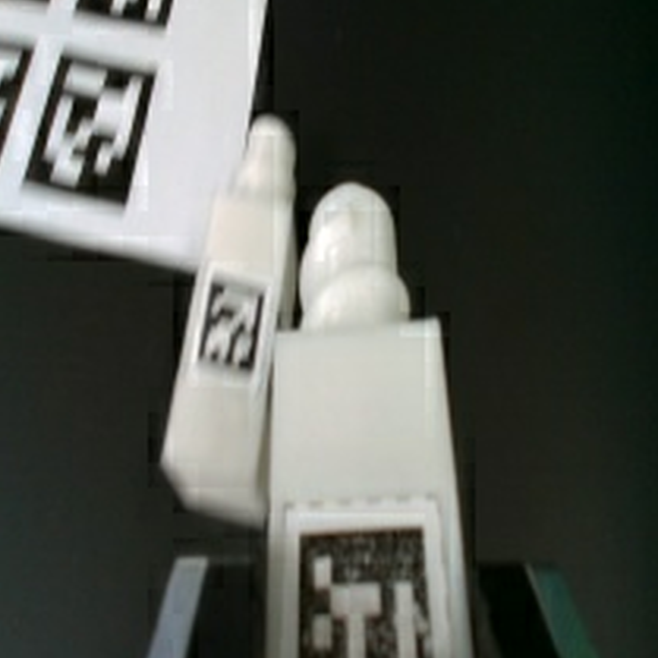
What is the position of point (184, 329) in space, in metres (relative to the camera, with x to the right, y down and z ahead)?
(-0.058, 0.000, 0.199)

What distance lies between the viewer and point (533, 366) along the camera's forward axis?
0.196m

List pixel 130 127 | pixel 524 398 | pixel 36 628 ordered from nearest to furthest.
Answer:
pixel 36 628 < pixel 524 398 < pixel 130 127

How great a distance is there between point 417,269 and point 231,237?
3.06 inches

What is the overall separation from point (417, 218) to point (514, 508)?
77 mm

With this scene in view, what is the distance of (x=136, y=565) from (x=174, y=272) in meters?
0.067

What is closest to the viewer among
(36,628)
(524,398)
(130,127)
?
(36,628)

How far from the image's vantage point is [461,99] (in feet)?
0.755

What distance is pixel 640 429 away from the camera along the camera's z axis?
0.618 feet

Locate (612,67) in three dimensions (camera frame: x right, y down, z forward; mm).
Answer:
(133, -69, 235)

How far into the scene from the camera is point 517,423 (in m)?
0.189

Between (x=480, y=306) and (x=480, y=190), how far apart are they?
0.033 meters

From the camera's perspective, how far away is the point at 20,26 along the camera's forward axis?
0.241 m

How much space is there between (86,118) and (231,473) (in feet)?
0.438

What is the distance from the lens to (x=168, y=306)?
202 millimetres

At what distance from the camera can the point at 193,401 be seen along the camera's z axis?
0.526ft

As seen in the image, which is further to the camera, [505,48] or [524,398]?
[505,48]

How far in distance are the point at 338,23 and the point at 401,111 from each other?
4.2 cm

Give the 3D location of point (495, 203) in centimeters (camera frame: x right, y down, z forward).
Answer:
(7.2, -3.1, 21.5)

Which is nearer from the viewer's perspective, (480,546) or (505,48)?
(480,546)

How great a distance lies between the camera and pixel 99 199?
21.5 cm

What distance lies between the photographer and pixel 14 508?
181 mm

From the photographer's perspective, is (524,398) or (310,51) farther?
(310,51)
